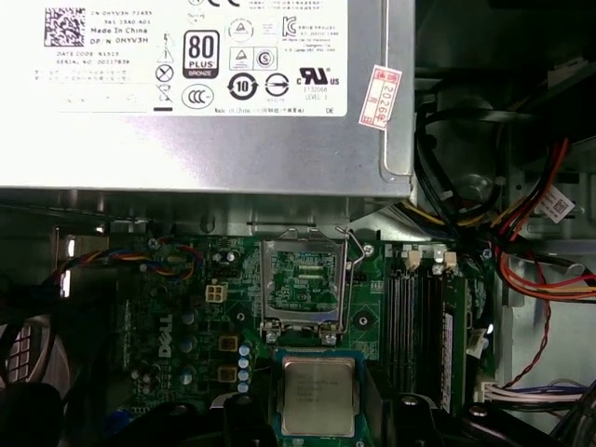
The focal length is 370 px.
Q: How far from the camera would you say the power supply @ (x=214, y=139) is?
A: 0.088 metres
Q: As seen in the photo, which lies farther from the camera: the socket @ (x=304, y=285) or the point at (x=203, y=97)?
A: the socket @ (x=304, y=285)
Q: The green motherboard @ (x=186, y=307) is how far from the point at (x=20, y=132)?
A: 0.156 metres
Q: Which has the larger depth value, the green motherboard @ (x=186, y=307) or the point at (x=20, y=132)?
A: the green motherboard @ (x=186, y=307)
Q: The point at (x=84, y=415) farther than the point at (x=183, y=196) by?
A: 0.071 metres
